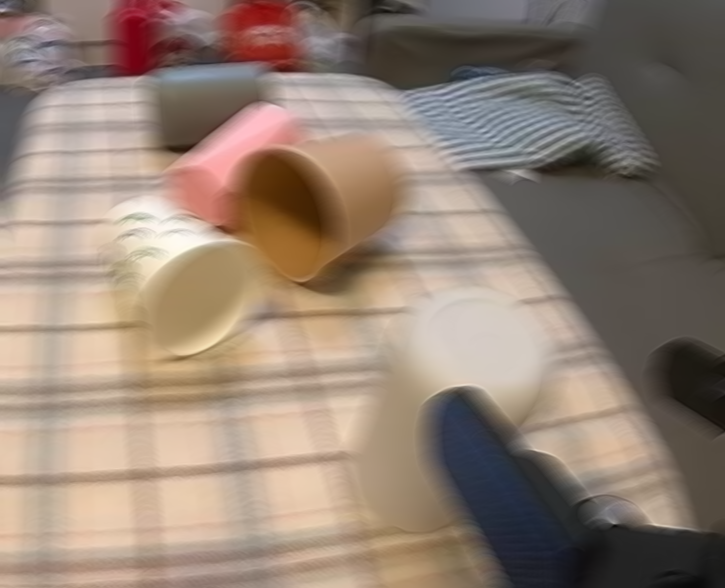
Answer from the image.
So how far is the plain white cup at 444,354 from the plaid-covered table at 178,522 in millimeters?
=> 137 mm
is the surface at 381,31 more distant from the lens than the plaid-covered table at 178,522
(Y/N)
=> Y
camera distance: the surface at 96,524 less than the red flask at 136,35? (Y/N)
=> Y
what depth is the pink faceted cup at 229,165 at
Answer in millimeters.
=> 365 mm
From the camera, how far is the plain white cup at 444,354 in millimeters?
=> 208 mm
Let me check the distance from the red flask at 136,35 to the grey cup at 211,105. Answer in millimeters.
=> 1273 mm
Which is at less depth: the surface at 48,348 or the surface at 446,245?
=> the surface at 48,348
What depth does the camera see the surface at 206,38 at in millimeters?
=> 1659 mm
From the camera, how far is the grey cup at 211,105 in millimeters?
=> 433 mm
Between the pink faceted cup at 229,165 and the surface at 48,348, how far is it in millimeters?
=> 168 mm
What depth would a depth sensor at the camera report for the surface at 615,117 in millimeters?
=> 1082 mm
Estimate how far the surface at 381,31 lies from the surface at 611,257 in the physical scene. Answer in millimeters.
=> 640 mm
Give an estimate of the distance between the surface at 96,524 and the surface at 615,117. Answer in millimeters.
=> 1175 mm
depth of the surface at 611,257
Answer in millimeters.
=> 841 mm
